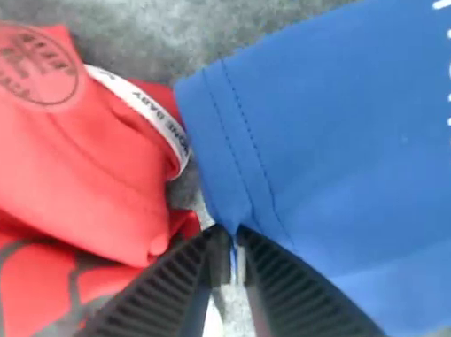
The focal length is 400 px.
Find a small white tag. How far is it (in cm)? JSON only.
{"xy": [128, 92], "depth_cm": 12.6}
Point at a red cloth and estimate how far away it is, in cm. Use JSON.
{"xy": [72, 167], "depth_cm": 11.3}
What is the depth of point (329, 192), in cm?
13.3
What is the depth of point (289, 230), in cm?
13.6
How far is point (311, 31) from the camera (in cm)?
12.7
